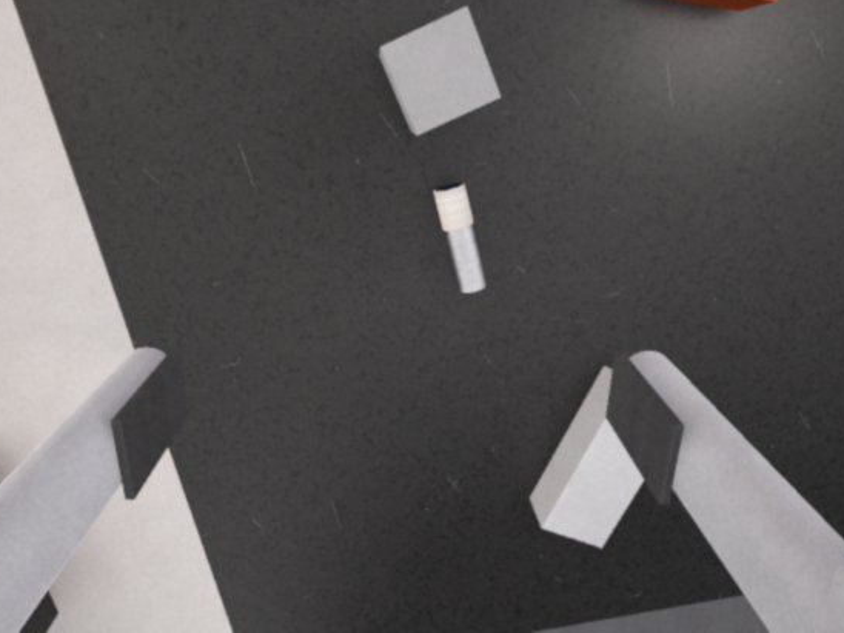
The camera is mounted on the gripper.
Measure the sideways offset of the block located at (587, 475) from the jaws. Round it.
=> right by 10 cm
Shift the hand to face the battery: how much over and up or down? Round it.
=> right by 3 cm / up by 0 cm
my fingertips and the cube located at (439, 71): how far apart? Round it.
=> ~13 cm
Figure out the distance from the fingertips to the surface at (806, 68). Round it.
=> ~25 cm
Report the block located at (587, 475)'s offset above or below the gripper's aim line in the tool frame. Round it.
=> down by 12 cm
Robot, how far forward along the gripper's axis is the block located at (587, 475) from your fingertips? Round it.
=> ~11 cm
